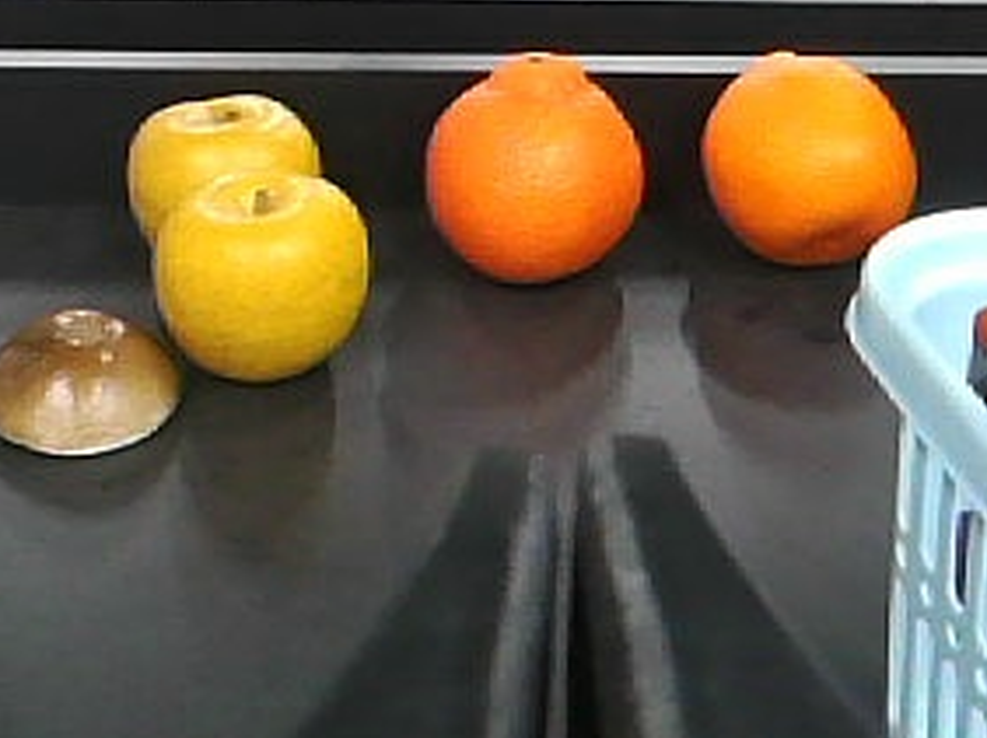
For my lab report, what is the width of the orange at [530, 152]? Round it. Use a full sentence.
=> To grasp the orange at [530, 152], the gripper must open about 9 centimetres.
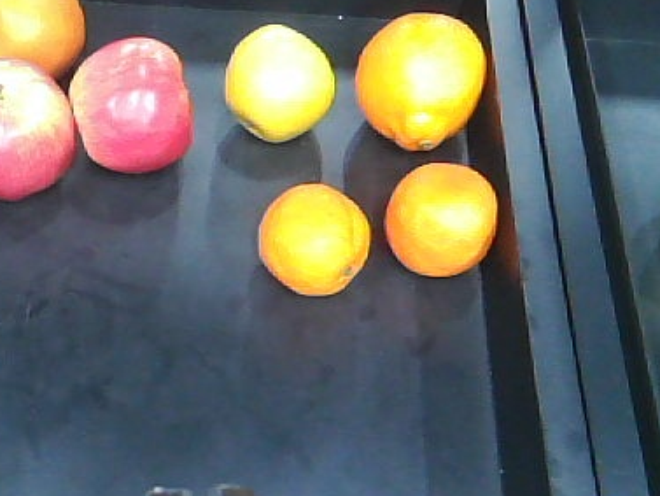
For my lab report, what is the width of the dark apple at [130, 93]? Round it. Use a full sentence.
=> To grasp the dark apple at [130, 93], the gripper must open about 8 centimetres.
